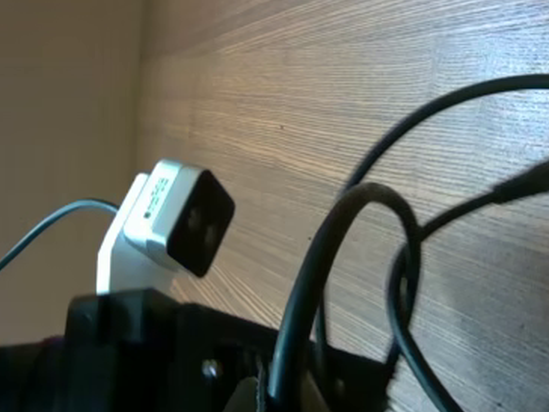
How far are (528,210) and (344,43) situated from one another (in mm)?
185

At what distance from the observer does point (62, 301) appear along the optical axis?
81.4 centimetres

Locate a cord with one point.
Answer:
(314,292)

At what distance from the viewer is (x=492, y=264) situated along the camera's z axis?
24.7 centimetres

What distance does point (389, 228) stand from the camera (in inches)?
12.19

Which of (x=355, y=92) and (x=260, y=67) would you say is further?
(x=260, y=67)

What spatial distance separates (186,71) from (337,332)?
15.83 inches

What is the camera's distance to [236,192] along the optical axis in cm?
49.5

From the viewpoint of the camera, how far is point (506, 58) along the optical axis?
0.803 feet

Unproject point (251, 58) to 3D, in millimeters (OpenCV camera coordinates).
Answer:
(-22, -141, 473)

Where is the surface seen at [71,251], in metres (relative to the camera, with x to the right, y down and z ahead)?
(-0.333, 0.075, 0.804)

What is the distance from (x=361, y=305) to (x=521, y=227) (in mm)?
127

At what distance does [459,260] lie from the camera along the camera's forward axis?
0.264 meters

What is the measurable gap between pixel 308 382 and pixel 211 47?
1.698 feet

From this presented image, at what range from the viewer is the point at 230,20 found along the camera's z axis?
0.514 m

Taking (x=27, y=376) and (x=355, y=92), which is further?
(x=355, y=92)

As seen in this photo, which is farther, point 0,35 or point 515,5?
point 0,35

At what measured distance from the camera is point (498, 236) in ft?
0.802
